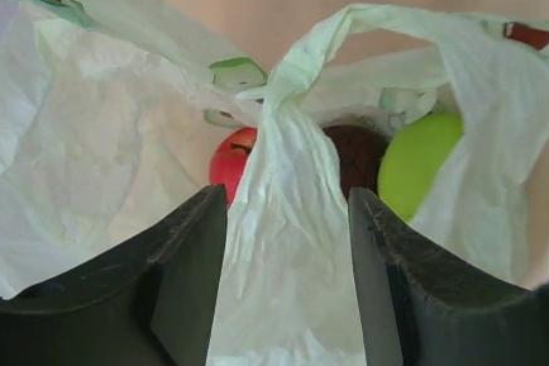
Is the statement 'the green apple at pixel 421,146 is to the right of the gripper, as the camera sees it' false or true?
true

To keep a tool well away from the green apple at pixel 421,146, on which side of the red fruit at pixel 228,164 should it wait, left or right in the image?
left

